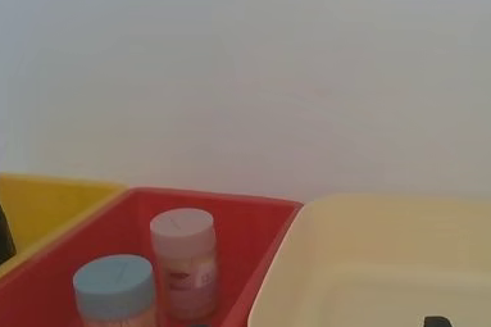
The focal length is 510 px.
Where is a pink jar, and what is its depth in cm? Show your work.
Location: (183, 237)
Opposite edges: (180, 210), (193, 318)
Size in the image = sqrt((193 - 180)^2 + (318 - 210)^2) = 109 px
True size: about 8.8 cm
Distance = focal length * true size / size in the image = 510 * 8.8 / 109 = 41.2 cm
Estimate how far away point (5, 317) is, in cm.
34.4
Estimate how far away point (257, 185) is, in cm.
55.7
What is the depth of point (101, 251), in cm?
44.6
